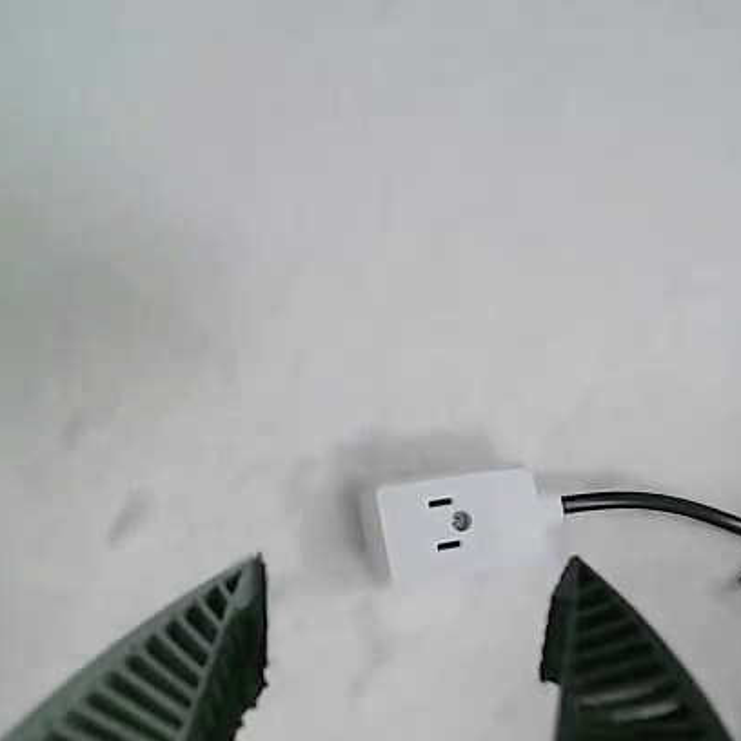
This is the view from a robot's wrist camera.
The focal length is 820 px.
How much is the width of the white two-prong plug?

about 2.9 cm

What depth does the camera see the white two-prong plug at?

about 24.2 cm

